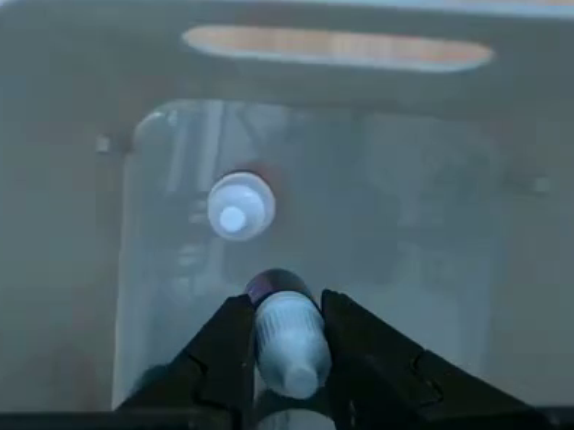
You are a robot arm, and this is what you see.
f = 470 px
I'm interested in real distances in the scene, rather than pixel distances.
How far apart, point to point, are pixel <516, 170> and pixel <154, 338>? Reply in plain English.

The direct distance between pixel <516, 170> and pixel <154, 338> works out to 127 mm.

Estimate, in the real 3D scene, the distance from pixel <419, 15> to pixel <476, 326>. Reply in plain English.

The distance from pixel <419, 15> to pixel <476, 326> is 109 mm.

Pixel <96, 25> closer than 60 mm to the lens?

nope

